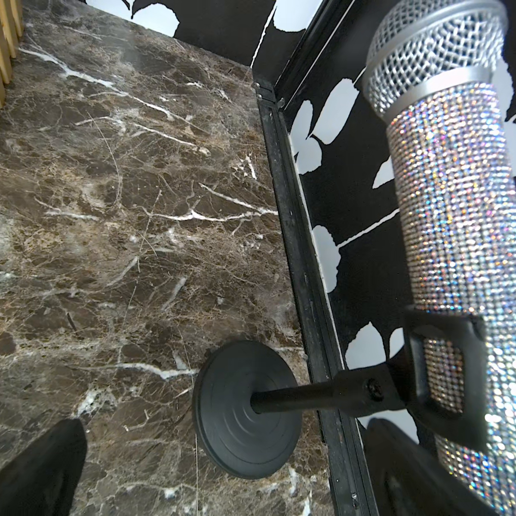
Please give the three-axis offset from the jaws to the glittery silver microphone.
right by 8.2 cm, up by 10.7 cm, forward by 7.2 cm
